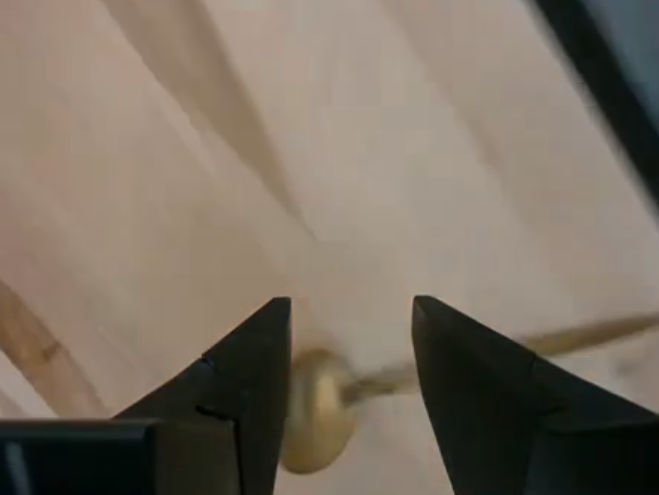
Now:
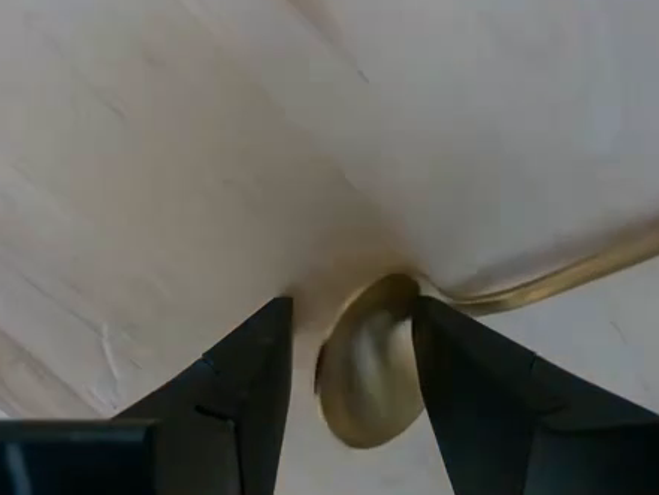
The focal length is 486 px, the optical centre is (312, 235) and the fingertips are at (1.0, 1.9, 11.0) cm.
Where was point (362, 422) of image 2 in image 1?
[295, 456]
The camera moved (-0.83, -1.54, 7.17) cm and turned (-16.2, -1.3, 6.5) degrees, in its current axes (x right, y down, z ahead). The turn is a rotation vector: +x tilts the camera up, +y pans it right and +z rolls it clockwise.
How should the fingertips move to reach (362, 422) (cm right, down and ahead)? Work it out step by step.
Match in image 1: (295, 456)
Lens distortion: small
Without the rotation = (295, 456) rotated by (16.2, 1.3, -6.5) degrees = (323, 306)
Parallax in y = 306 - 422 = -116 px
Pixels from centre = 306 - 235 = 71 px
Depth = (focal length * move down - pixels from centre * move ahead) / parallax = (486 * (-1.54) - 71 * 7.17) / (-116) = (-748.44 - 509.07) / (-116) = -1257.51 / (-116) = 10.8 cm
Right of the camera = (x - centre x) * depth / focal length = (362 - 312) * 10.8 / 486 = 1.1 cm
Down from the camera = (y - centre y) * depth / focal length = (422 - 235) * 10.8 / 486 = 4.2 cm
Offset = (right, down, depth) - fingertips = (1.1, 4.2, 10.8) - (1.0, 1.9, 11.0) = (0.1, 2.3, -0.2) cm
If I closed now, would that point be between the fingertips? no
